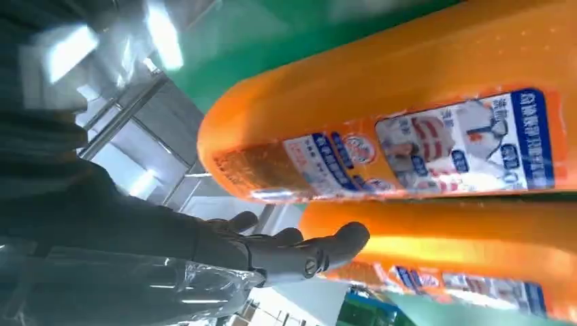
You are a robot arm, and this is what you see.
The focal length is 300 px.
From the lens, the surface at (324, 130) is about 13 cm away.
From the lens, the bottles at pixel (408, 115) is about 11 cm away.
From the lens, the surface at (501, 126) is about 10 cm away.
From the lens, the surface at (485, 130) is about 10 cm away.
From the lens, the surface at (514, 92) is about 9 cm away.
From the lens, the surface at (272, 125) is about 15 cm away.
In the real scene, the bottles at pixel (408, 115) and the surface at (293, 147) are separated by 6 cm, point to point.
